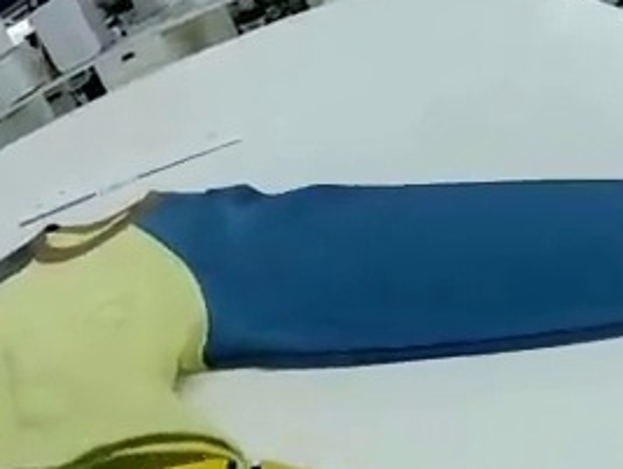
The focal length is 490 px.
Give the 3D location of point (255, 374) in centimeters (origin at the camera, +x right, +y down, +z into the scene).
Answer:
(-2.4, 6.2, 21.0)

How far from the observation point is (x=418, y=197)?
0.276 m

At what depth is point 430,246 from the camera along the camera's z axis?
239mm

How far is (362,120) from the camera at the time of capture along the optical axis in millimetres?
391

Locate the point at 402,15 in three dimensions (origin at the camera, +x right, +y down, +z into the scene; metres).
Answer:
(0.139, -0.312, 0.650)

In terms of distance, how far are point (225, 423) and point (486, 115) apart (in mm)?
264

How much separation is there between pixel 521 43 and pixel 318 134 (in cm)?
22.4

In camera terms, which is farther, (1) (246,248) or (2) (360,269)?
(1) (246,248)

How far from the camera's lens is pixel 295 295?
0.242 metres

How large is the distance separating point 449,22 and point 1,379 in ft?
1.903

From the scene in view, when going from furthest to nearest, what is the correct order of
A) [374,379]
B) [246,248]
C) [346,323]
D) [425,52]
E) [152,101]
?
[152,101], [425,52], [246,248], [346,323], [374,379]

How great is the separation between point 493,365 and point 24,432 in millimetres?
198

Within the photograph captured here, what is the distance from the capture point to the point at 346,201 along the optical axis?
29.7 cm

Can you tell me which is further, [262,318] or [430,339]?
[262,318]

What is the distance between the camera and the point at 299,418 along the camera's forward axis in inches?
7.16

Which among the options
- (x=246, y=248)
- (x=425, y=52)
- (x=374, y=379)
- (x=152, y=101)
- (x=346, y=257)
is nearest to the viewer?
(x=374, y=379)

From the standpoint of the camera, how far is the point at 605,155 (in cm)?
24.3

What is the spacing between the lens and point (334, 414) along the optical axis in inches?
7.04

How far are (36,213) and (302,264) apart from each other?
0.402 metres

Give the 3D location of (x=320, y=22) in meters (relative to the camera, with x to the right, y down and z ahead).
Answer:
(0.025, -0.366, 0.797)

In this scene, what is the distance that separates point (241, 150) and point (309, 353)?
0.860 ft

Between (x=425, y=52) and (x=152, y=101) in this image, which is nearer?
(x=425, y=52)

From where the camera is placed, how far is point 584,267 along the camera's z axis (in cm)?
19.0
